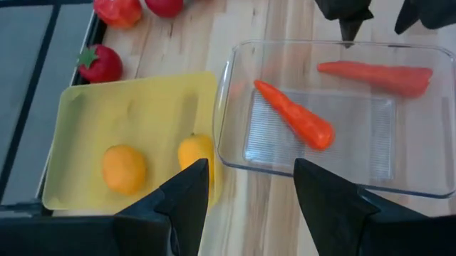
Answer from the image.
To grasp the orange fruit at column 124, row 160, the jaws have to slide left.
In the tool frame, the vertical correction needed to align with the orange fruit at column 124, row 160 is 10.0 cm down.
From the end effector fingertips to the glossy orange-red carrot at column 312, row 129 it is 22.8 cm.
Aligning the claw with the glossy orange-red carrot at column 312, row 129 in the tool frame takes 10.1 cm right and 5.0 cm down.
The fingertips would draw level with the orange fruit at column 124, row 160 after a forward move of 20.2 cm.
